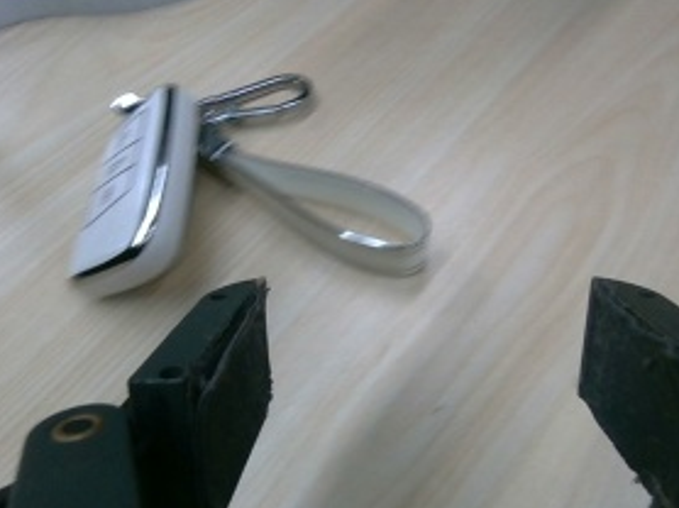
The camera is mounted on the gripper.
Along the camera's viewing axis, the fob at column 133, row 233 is 14.7 cm out.
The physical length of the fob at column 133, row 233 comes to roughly 6.7 cm.
